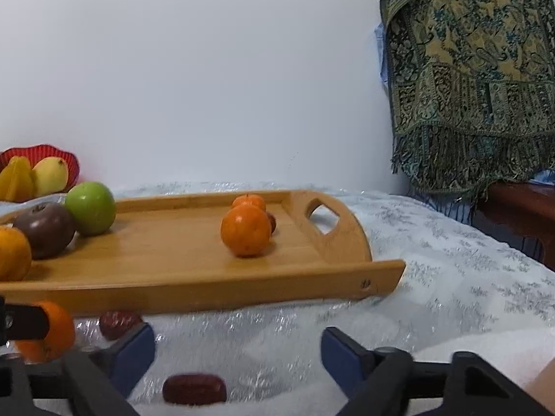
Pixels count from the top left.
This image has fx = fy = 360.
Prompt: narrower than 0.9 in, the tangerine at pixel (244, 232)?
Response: Nope.

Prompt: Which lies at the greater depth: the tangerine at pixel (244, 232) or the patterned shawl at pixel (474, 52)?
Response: I'd go with the patterned shawl.

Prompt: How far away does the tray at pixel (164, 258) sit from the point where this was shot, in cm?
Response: The depth is 30.8 cm.

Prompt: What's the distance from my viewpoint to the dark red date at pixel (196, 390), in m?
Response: That's 0.163 m.

